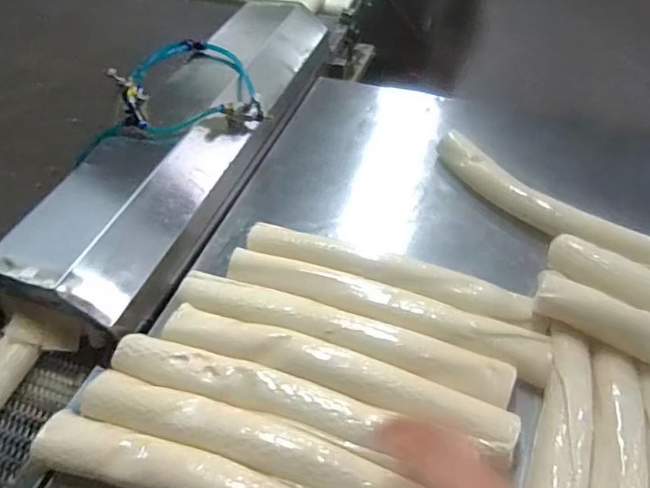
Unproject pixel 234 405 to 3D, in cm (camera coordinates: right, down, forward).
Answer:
(-8.7, 15.2, 51.1)

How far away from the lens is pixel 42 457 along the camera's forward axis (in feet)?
1.621

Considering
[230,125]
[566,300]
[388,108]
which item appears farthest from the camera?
[388,108]

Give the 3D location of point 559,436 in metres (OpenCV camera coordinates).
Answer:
(0.218, 0.176, 0.502)

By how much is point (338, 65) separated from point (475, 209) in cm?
45.0

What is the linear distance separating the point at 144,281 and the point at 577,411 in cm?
47.3

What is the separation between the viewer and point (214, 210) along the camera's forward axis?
0.714 meters

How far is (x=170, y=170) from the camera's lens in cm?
66.3

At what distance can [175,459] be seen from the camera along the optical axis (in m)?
0.485

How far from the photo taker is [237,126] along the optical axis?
0.757 metres

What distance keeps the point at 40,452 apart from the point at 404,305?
0.395 meters

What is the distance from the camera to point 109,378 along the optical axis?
535 millimetres

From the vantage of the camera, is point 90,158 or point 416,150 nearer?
point 90,158

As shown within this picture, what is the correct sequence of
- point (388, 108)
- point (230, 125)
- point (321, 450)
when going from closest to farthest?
point (321, 450) < point (230, 125) < point (388, 108)

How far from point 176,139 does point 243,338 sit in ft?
0.994

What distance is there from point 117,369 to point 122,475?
104 mm

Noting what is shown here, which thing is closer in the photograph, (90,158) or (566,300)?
(566,300)

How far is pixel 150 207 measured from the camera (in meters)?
0.630

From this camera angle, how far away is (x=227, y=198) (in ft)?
2.412

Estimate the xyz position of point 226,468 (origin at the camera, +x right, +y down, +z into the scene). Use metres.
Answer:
(-0.088, 0.199, 0.485)

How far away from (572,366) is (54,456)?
506 mm

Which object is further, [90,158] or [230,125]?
[230,125]

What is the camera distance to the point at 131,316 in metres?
0.590
